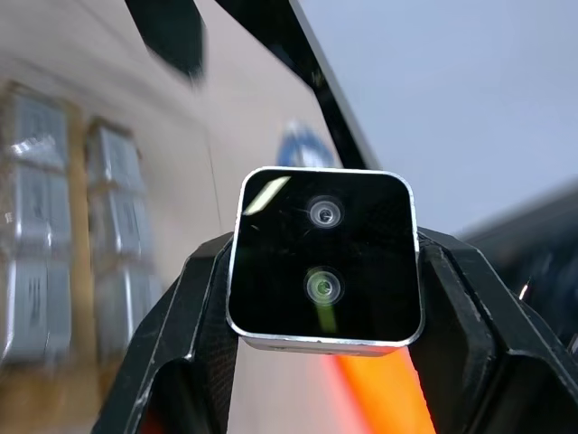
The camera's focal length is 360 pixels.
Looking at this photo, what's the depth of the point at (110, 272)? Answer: around 17.9 cm
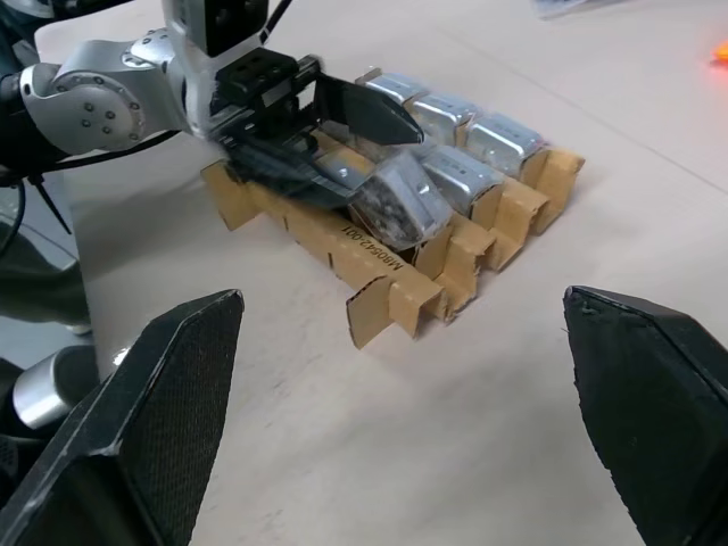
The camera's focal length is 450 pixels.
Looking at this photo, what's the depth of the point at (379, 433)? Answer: around 21.6 cm
